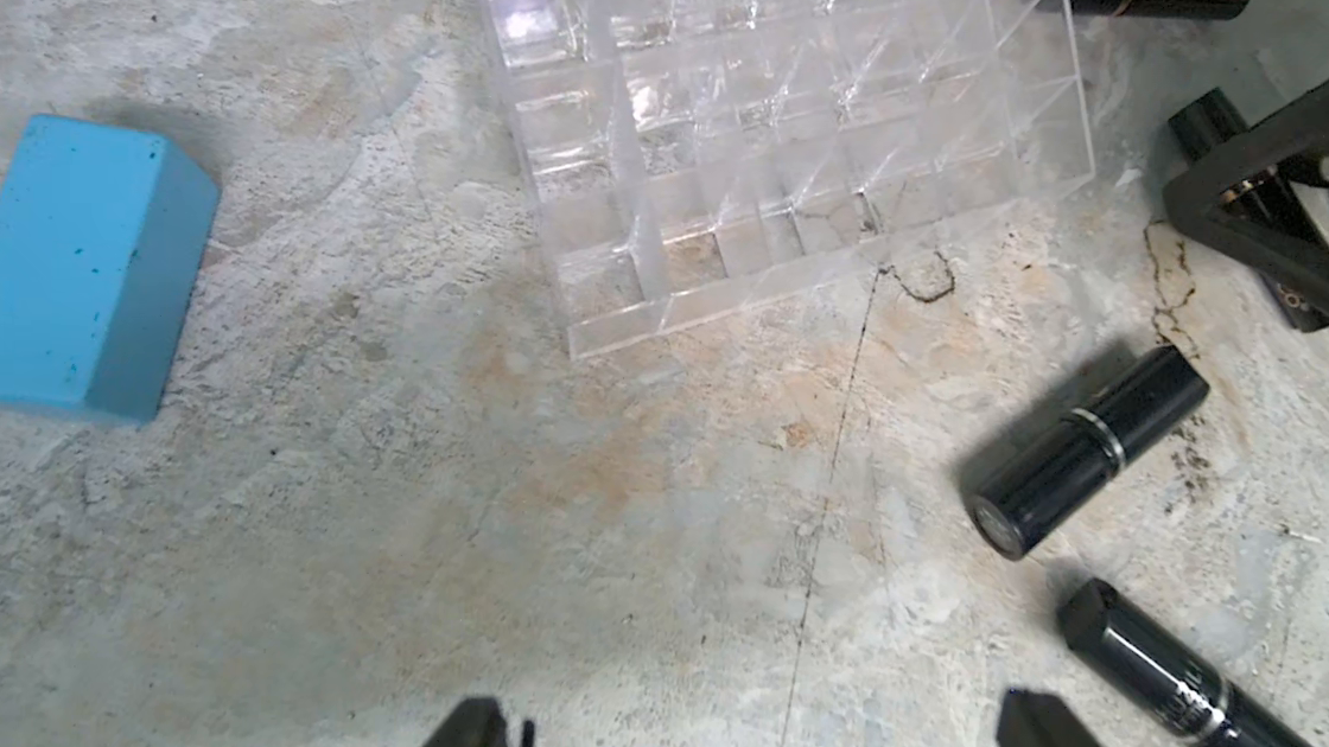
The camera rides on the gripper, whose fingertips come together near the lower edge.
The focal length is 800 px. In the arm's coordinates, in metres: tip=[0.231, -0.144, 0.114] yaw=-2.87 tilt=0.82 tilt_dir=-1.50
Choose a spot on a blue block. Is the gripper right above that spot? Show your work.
Blue block: pixel (74, 301)
Where the gripper would land: (667, 653)
Gap right in the image ≈ -0.126 m
Gap up in the image ≈ 0.066 m
Image right, in the arm's axes = (cos(yaw), sin(yaw)) = (cos(-2.87), sin(-2.87)) = (-0.963, -0.268)
Image up, in the arm's axes = (-sin(yaw), cos(yaw)) = (0.268, -0.963)
Move = gap right × image right + gap up × image up = -0.126 × (-0.963, -0.268) + 0.066 × (0.268, -0.963) = (0.139, -0.030) m
New position = tip + move = (0.231, -0.144) + (0.139, -0.030) = (0.370, -0.174) m
Length of the move = √(0.139² + (-0.030)²) = 0.142 m
Lined up (within 0.02 m)? 0.142 ≥ 0.02, so no
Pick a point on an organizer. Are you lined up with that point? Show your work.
Organizer: pixel (793, 78)
Where the gripper would land: (667, 653)
Gap right in the image ≈ 0.032 m
Gap up in the image ≈ 0.151 m
Image right, in the arm's axes = (cos(yaw), sin(yaw)) = (cos(-2.87), sin(-2.87)) = (-0.963, -0.268)
Image up, in the arm's axes = (-sin(yaw), cos(yaw)) = (0.268, -0.963)
Move = gap right × image right + gap up × image up = 0.032 × (-0.963, -0.268) + 0.151 × (0.268, -0.963) = (0.010, -0.154) m
New position = tip + move = (0.231, -0.144) + (0.010, -0.154) = (0.241, -0.298) m
Length of the move = √(0.010² + (-0.154)²) = 0.154 m
Lined up (within 0.02 m)? 0.154 ≥ 0.02, so no
